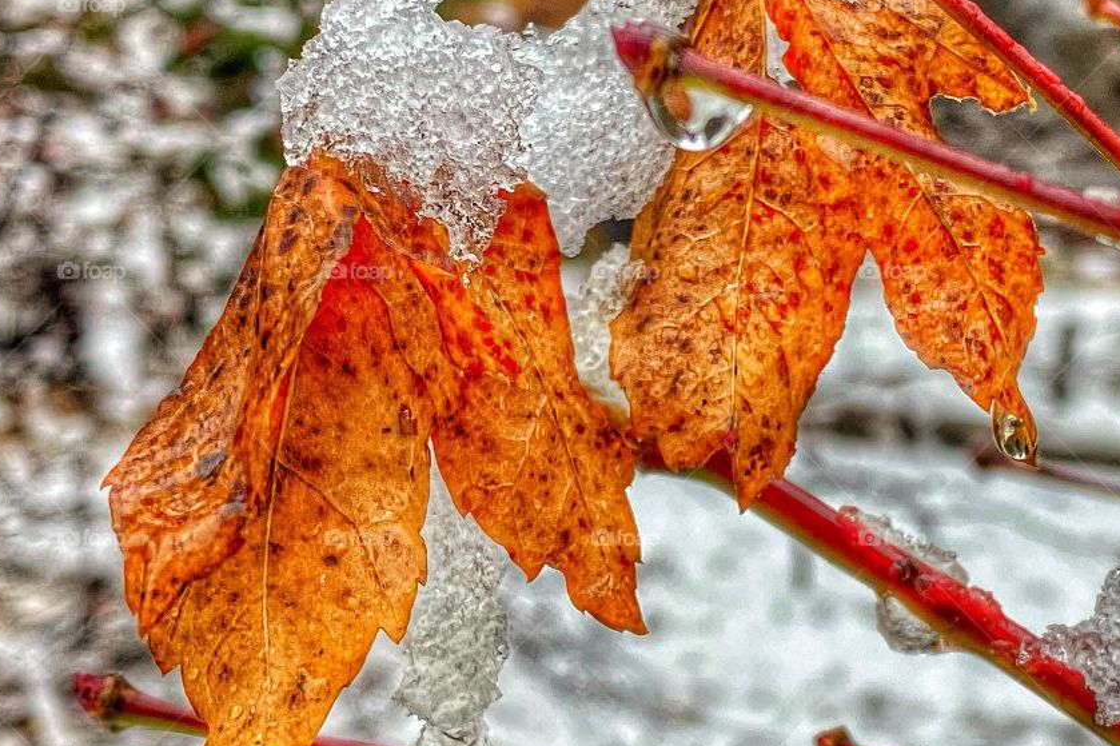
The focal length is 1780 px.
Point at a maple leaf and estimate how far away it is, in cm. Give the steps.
Pixel: (351, 459)
Edges: (186, 689), (543, 203)
Span in the image = √((543 − 186)² + (689 − 203)²) = 603 px
Actual span ≈ 5.2 cm
Distance from the camera = focal length × actual span / span in the image = 1780 × 5.2 / 603 = 15.3 cm
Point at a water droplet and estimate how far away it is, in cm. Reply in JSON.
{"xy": [694, 115], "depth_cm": 14.5}
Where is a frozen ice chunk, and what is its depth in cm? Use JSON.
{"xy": [589, 71], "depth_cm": 16.1}
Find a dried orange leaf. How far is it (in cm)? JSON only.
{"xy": [816, 224], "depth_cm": 15.8}
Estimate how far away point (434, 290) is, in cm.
15.7
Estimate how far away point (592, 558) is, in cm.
15.6
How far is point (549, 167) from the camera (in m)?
0.158
